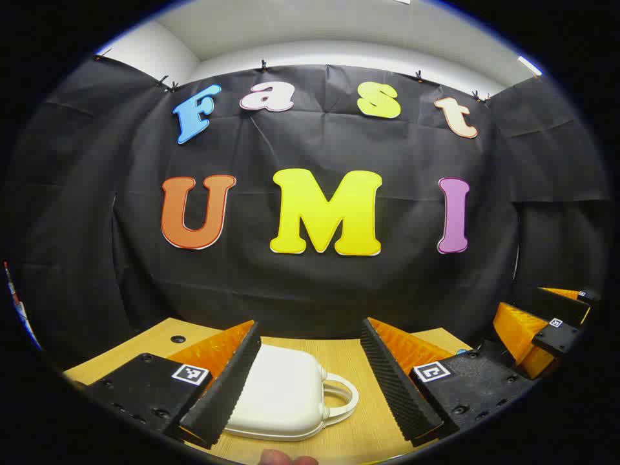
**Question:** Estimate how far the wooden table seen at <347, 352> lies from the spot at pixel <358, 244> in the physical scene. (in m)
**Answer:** 0.388 meters

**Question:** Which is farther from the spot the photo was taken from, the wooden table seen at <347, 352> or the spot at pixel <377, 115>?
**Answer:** The spot at pixel <377, 115>

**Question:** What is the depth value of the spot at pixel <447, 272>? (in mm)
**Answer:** 629 millimeters

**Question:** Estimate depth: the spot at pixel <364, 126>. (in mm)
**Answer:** 644 millimeters

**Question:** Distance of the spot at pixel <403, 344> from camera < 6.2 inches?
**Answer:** Yes

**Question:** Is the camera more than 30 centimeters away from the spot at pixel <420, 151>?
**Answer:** Yes

